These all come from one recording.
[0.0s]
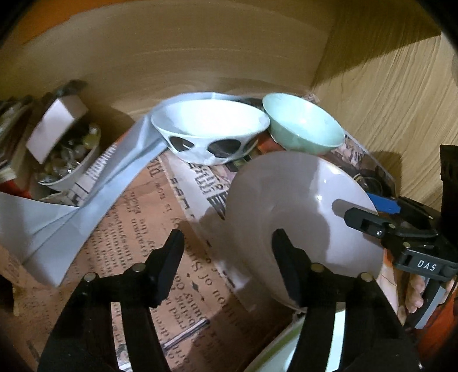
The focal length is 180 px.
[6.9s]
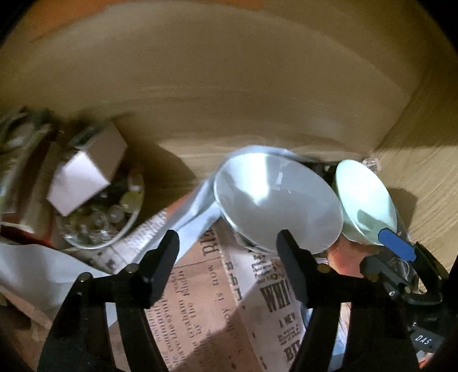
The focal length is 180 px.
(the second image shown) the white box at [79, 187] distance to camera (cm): 9.0
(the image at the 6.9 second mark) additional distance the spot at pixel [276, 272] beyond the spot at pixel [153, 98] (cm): 4.1
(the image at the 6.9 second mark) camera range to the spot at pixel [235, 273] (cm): 16.0
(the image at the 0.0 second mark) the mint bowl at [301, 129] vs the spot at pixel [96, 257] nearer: spot at pixel [96, 257]
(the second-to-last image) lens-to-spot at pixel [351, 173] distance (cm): 25.7
